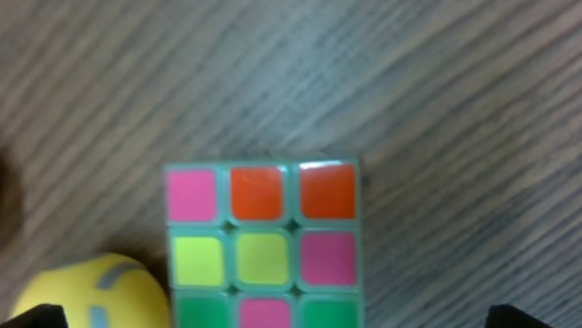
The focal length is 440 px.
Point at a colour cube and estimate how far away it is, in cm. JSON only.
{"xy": [264, 244], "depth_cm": 12.3}
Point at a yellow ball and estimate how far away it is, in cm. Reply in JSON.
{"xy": [105, 290], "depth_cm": 15.1}
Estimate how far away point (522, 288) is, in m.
0.163
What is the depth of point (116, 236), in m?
0.194
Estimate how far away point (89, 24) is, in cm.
18.8
